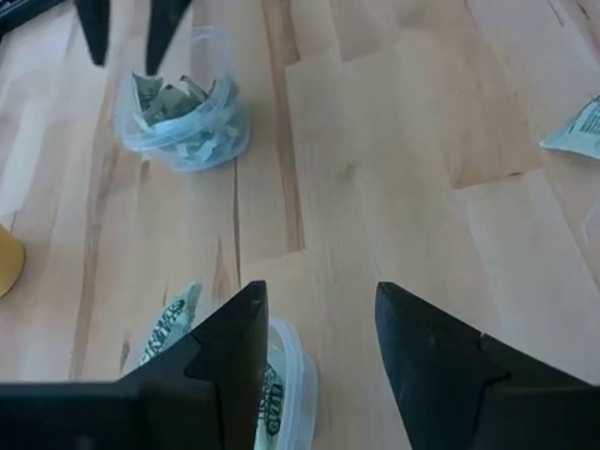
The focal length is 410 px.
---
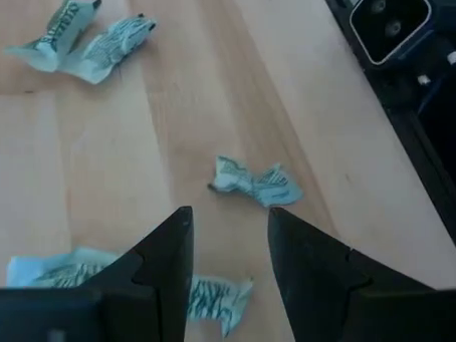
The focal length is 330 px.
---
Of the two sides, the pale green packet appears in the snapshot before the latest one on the right.
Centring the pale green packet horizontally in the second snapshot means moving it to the right.
